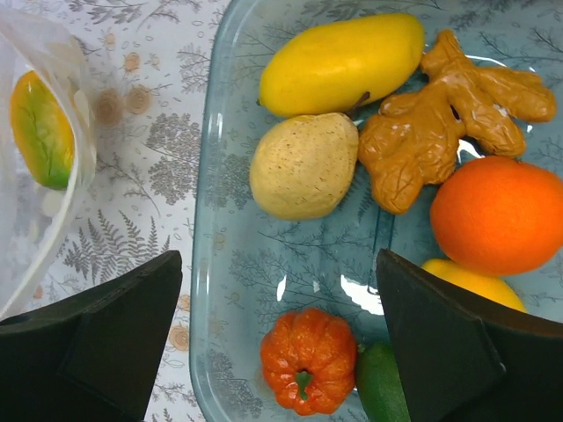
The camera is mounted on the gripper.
Of the lemon near (491, 287) and the orange-green fruit near (497, 211), the one the claw is nearest to is the orange-green fruit.
The approach-axis offset between the TCP and the brown ginger root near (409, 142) is 11 centimeters.
Laterally, the brown ginger root lies away from the gripper tips by 9 centimeters right.
To reach the orange pumpkin, the hand has to go right.
The along-axis distance from the fingertips to the yellow mango near (335, 61) works out to 14 centimeters.
Measured sideways from the fingers, the position of the yellow mango near (335, 61) is 4 centimeters right.
